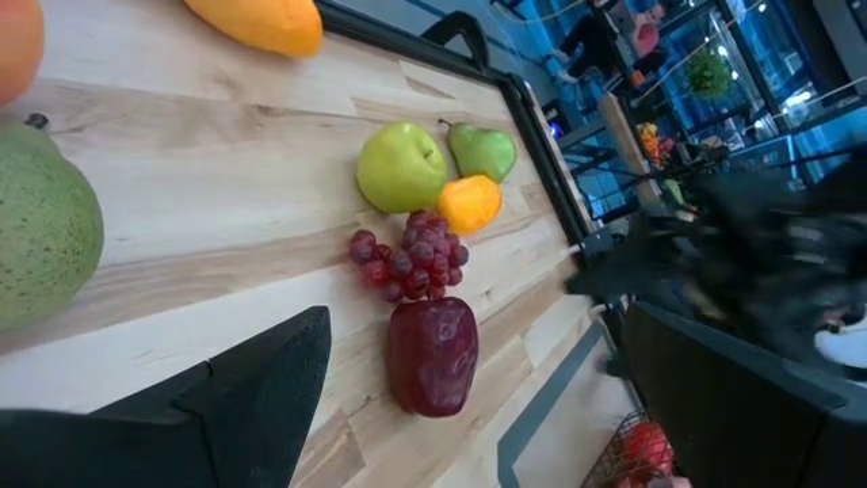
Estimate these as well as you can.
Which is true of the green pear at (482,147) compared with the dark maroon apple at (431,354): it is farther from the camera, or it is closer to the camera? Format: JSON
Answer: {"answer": "farther"}
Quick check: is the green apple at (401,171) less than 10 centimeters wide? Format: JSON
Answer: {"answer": true}
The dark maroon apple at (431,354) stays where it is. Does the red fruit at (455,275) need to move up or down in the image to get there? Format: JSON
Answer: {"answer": "down"}
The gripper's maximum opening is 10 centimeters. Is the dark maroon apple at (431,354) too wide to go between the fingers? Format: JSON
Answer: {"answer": false}
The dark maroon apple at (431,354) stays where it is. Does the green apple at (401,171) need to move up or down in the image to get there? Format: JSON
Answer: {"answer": "down"}
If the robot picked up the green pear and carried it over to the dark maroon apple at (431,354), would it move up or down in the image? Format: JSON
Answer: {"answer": "down"}
